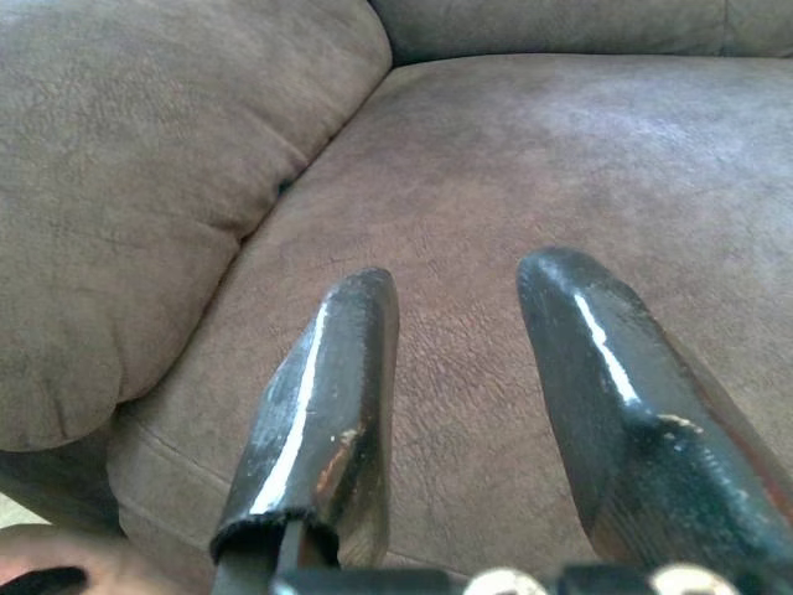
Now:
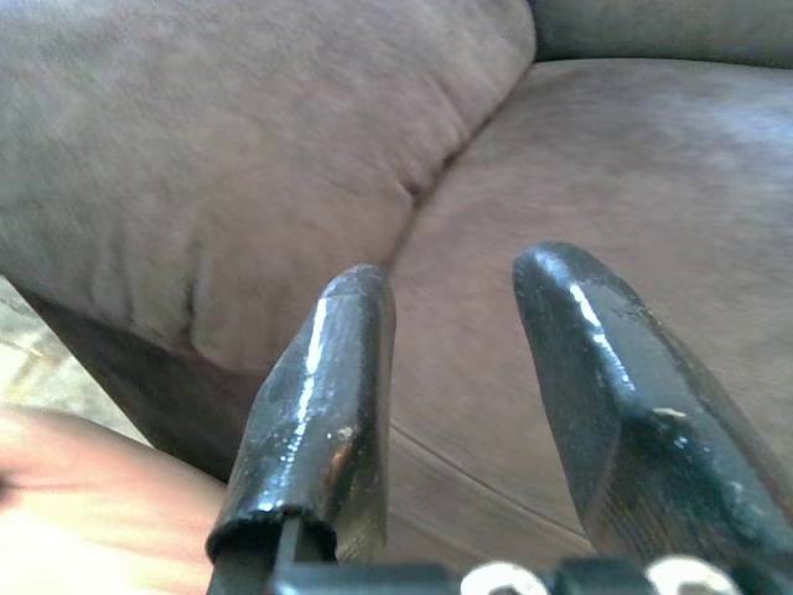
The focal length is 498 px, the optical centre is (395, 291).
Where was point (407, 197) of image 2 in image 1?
[219, 237]
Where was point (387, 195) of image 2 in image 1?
[187, 240]
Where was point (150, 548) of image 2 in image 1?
out of view
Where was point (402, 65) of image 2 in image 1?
[202, 101]
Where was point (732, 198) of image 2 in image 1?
[539, 197]
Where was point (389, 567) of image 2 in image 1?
on the gripper
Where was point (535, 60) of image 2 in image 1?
[393, 65]
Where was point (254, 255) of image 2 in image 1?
[13, 333]
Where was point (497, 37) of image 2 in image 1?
[335, 52]
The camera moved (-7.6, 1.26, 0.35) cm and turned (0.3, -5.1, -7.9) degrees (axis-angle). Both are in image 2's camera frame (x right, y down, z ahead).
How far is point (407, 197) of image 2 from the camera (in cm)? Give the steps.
In image 1: (219, 237)
Lens distortion: small
With the camera's turn undone = (219, 237) rotated by (-0.3, 5.1, 7.9) degrees = (276, 221)
Parallax in x = 276 - 407 = -131 px
Pixels from centre = 276 - 395 = -119 px
Depth = (focal length · move right - pixels from centre · move ahead) / parallax = (498 · (-7.6) - (-119) · 0.35) / (-131) = (-3784.8 - (-41.65)) / (-131) = -3743.15 / (-131) = 28.6 cm
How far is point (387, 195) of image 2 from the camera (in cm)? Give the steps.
In image 1: (187, 240)
Lens distortion: small
With the camera's turn undone = (187, 240) rotated by (-0.3, 5.1, 7.9) degrees = (246, 220)
Parallax in x = 246 - 387 = -141 px
Pixels from centre = 246 - 395 = -149 px
Depth = (focal length · move right - pixels from centre · move ahead) / parallax = (498 · (-7.6) - (-149) · 0.35) / (-141) = (-3784.8 - (-52.15)) / (-141) = -3732.65 / (-141) = 26.5 cm
